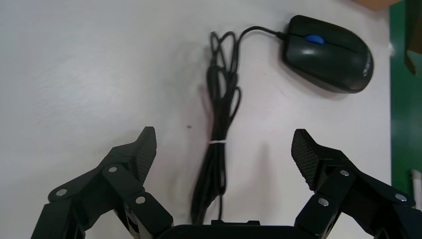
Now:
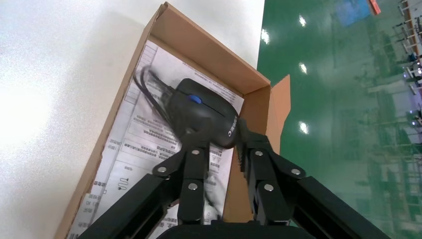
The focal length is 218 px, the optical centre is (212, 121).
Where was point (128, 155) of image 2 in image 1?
out of view
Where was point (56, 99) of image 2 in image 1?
out of view
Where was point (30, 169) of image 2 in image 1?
out of view
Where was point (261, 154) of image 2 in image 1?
on the gripper
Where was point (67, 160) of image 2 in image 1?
out of view
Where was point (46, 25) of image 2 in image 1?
out of view
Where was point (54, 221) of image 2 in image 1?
out of view
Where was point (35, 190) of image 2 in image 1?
out of view
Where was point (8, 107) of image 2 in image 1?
out of view
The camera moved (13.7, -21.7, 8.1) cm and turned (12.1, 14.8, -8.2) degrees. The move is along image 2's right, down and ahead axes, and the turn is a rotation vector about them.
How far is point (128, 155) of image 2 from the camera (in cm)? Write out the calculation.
Same point in image 1: out of view, so can't triangulate
Depth by eye: about 22.0 cm
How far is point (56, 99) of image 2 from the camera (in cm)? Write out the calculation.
Same point in image 1: out of view, so can't triangulate
Depth by eye: about 19.7 cm
